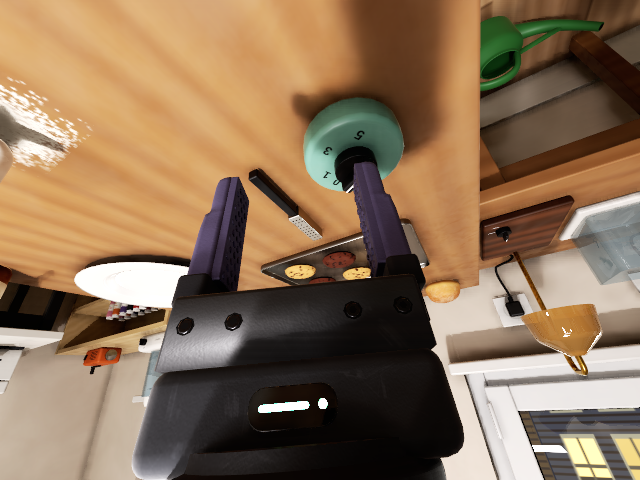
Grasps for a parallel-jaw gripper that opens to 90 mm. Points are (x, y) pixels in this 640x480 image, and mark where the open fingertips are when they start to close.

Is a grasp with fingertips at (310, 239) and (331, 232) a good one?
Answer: No

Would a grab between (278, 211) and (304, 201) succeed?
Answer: Yes

